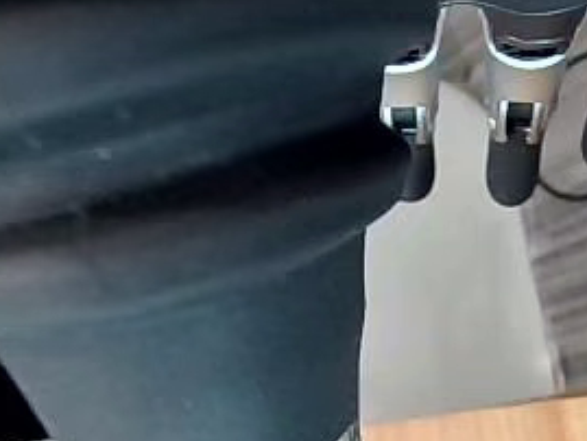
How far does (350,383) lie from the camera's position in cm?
6.0

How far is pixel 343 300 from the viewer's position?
57 millimetres

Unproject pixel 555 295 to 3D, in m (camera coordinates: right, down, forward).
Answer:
(0.316, 0.087, 0.767)

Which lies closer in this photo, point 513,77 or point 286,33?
point 286,33

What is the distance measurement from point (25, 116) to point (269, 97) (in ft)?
0.049

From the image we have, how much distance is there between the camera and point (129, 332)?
4.9 cm

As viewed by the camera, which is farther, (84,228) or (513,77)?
(513,77)

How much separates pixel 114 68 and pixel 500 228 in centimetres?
78.8

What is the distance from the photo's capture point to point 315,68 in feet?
0.164

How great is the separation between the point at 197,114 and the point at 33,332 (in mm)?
19

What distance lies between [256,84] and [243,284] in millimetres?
14

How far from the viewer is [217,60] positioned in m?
0.046

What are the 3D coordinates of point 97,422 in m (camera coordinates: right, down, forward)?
(-0.015, 0.016, 0.053)

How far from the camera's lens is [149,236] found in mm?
47

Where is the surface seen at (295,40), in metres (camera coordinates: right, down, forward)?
(0.000, -0.012, 0.048)

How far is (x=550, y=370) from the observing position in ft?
2.473

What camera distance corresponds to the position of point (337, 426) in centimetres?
5.8

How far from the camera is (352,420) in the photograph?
0.201 ft

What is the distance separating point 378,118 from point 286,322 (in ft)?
0.061

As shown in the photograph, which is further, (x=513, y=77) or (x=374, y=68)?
(x=513, y=77)
